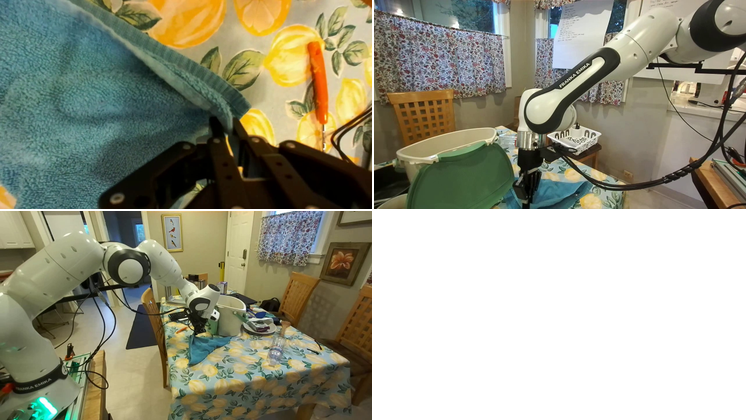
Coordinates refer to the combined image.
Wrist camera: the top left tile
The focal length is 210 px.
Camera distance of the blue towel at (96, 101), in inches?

6

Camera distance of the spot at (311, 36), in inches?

10

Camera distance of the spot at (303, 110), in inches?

10

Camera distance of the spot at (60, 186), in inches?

6

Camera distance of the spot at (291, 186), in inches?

3

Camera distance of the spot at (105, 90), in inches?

6

